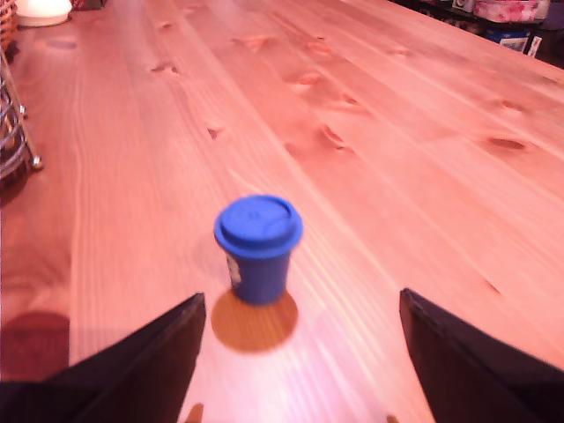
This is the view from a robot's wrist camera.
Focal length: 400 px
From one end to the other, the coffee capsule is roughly 0.047 m.
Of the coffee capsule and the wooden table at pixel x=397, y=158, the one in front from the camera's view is the coffee capsule.
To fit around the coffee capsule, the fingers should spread 0.033 m.
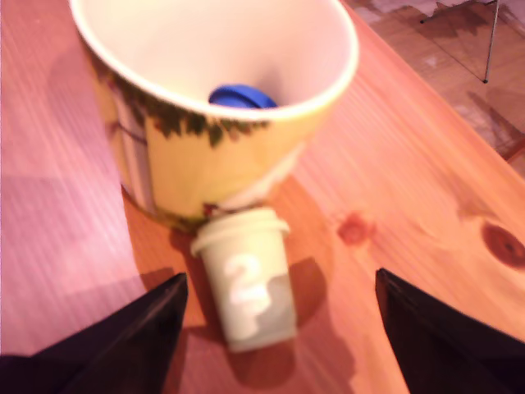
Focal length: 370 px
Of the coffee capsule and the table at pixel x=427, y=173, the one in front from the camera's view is the coffee capsule.
